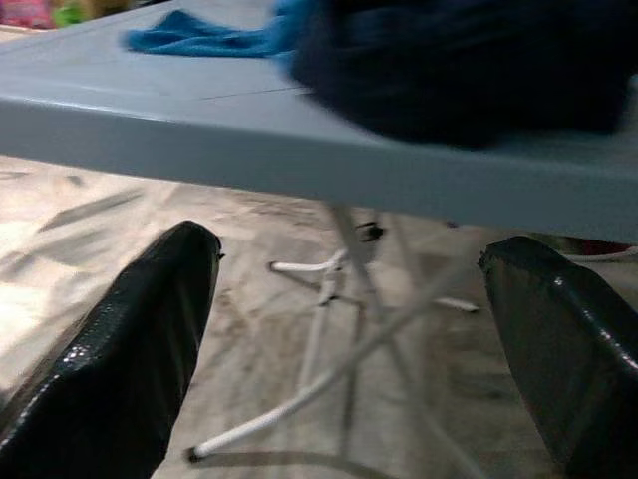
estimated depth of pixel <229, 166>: 234 millimetres.
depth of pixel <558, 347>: 71 millimetres.
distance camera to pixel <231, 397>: 860 millimetres.
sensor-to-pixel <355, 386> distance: 891 millimetres.
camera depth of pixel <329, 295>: 1087 millimetres.
